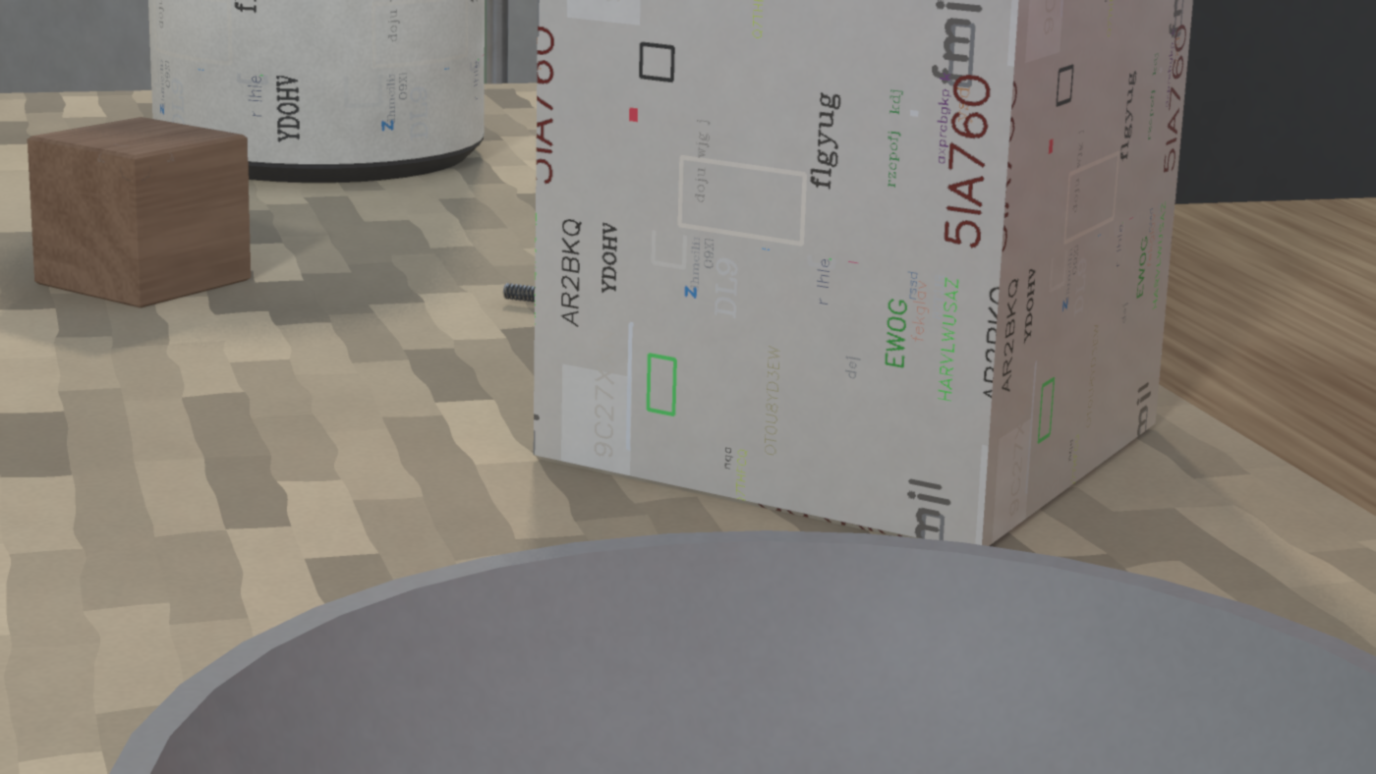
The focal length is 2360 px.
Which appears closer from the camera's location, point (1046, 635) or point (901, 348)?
point (1046, 635)

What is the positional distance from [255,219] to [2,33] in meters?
3.406

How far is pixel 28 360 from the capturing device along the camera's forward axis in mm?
372

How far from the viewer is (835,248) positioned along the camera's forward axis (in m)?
0.299

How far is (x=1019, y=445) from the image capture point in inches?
12.00

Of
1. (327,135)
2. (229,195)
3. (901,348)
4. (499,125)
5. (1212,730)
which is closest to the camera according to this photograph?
(1212,730)

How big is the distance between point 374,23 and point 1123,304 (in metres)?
0.219

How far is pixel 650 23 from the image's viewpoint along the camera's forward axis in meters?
0.305

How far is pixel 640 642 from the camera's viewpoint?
0.222 meters

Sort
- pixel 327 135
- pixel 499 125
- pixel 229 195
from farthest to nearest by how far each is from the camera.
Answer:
pixel 499 125
pixel 327 135
pixel 229 195

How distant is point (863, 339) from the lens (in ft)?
0.986

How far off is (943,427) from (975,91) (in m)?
0.043

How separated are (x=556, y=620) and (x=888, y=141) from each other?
0.318ft

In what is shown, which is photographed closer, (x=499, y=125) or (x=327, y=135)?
(x=327, y=135)

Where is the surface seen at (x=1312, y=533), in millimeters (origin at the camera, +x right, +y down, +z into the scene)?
(82, 19, 311)

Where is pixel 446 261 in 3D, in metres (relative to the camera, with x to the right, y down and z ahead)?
(-0.045, -0.023, 0.443)

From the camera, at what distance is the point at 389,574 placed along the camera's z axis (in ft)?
0.945

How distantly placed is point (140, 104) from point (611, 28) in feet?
1.025

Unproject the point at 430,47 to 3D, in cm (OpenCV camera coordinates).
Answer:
(-5.5, -7.3, 50.7)

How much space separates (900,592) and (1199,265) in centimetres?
24.9

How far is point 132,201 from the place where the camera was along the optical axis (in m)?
0.399

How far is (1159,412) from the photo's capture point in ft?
1.189

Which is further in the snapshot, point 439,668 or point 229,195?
point 229,195
